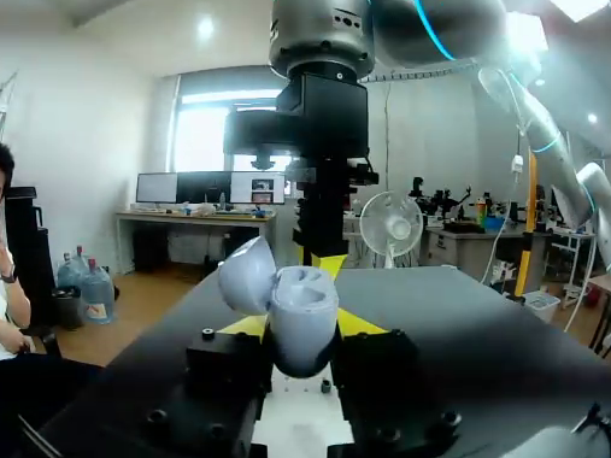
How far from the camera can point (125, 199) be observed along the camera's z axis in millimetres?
2327

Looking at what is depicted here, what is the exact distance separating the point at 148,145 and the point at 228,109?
3.707 feet

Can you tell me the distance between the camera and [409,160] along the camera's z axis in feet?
8.827

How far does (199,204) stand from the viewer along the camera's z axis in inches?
90.16

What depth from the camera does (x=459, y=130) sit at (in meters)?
2.532

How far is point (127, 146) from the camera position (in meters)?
2.243

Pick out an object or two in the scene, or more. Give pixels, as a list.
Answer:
- case [301, 310]

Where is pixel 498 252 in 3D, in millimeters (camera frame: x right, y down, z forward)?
(1382, 191, 1432)

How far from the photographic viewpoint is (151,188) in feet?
7.887

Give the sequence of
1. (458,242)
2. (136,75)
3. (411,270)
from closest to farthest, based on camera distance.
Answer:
1. (411,270)
2. (458,242)
3. (136,75)

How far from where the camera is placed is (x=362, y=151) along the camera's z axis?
0.629ft

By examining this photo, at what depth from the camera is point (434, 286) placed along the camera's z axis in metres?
0.537

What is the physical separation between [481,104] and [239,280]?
352.8 centimetres

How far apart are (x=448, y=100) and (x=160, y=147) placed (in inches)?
144.73

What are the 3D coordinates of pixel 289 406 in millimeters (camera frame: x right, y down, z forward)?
(-14, 171, 200)

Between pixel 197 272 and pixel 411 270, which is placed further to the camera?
pixel 197 272

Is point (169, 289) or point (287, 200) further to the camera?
point (287, 200)

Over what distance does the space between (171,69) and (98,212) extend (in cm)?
191.4
